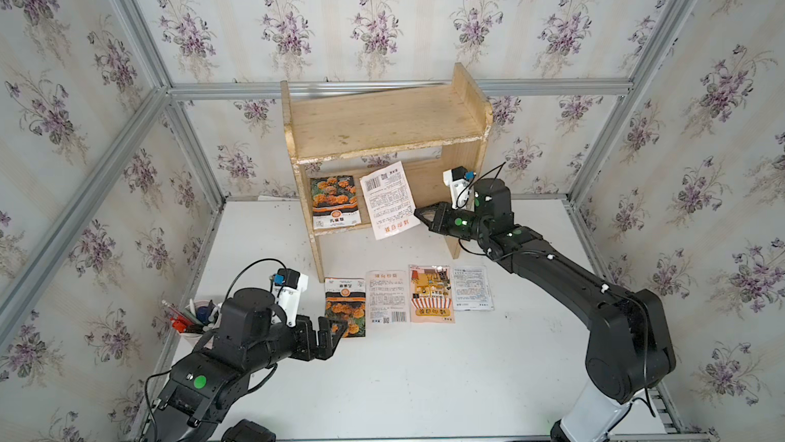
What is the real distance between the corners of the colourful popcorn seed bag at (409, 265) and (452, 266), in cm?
12.2
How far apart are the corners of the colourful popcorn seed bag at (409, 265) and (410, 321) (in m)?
0.160
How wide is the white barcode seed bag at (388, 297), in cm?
10.9
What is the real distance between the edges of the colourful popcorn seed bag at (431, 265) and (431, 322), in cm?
16.4
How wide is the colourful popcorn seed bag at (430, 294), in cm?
12.0
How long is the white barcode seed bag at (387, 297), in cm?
15.6
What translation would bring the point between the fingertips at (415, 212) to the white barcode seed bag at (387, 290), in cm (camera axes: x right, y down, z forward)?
-6.2, 20.1, 15.7
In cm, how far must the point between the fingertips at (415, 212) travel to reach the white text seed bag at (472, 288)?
30.3
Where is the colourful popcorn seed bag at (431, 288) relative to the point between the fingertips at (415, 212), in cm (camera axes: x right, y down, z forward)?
5.6, 19.6, 15.9
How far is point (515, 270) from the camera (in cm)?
64.5
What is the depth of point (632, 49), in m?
0.918
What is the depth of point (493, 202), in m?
0.671
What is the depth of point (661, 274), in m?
0.928
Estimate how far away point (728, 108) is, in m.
0.756
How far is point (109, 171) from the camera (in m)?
0.731
